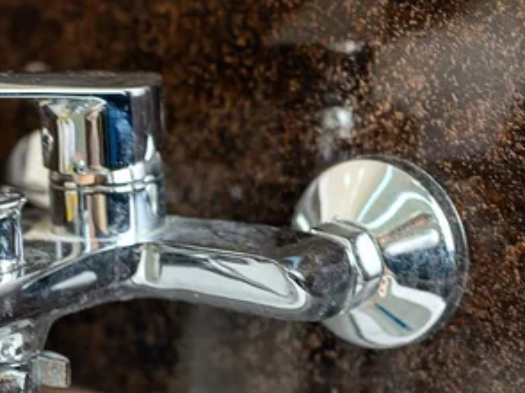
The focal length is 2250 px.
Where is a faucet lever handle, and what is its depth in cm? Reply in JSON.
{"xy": [63, 107], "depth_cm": 79.4}
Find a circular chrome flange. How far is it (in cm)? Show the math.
Position in the image: (401, 248)
Edges: (362, 159), (426, 336)
Span in the image = sqrt((426 - 362)**2 + (336 - 159)**2) = 188 px
True span ~ 6.7 cm
Depth = focal length * true span / span in the image = 2250 * 6.7 / 188 = 80.2 cm
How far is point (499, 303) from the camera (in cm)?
79.2
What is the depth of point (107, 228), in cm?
80.2
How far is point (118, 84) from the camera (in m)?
0.786
